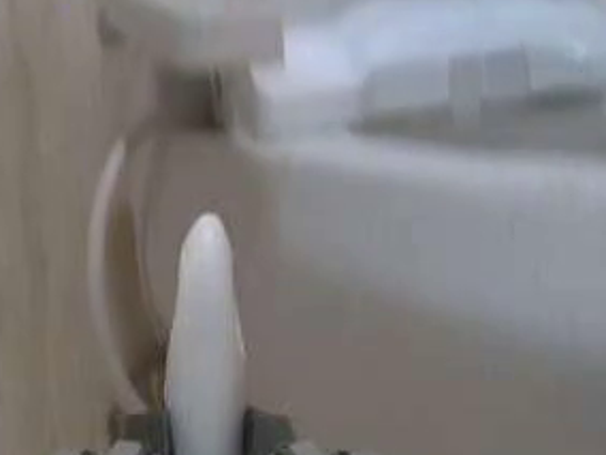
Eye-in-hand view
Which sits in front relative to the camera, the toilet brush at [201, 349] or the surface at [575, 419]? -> toilet brush at [201, 349]
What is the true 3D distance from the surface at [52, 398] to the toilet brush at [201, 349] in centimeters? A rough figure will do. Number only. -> 68
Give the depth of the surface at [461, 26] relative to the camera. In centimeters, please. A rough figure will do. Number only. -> 60
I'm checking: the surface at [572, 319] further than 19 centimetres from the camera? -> Yes.
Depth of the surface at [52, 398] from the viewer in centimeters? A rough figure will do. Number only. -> 79
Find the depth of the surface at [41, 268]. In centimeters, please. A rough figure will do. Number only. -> 78
